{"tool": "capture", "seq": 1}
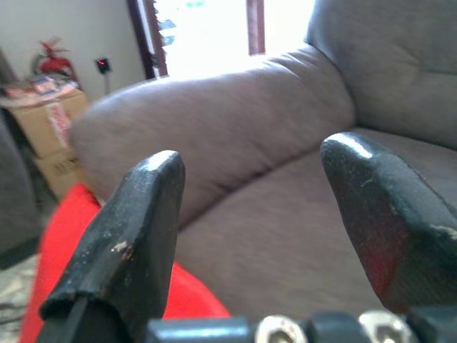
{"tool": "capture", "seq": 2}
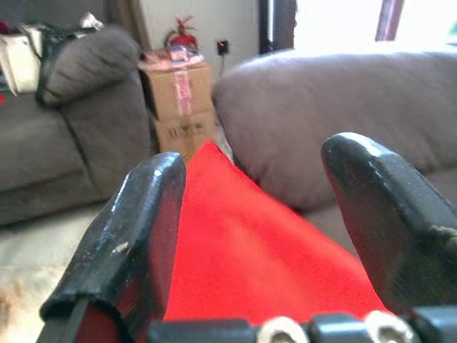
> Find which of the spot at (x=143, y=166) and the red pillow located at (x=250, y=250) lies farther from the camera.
red pillow located at (x=250, y=250)
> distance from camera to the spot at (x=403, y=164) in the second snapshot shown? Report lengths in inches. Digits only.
2.8
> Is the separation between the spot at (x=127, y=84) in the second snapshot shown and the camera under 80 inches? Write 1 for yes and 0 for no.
1
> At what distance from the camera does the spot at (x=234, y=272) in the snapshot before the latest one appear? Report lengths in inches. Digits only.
13.8
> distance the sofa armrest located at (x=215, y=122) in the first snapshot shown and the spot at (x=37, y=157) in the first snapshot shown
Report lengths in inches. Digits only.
33.7
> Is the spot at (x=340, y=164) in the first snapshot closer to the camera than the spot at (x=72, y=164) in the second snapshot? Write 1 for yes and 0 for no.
1
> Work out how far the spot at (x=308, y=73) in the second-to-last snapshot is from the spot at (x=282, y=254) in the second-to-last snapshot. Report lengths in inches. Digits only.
16.6
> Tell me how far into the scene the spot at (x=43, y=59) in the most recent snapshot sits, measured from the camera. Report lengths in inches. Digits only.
34.1
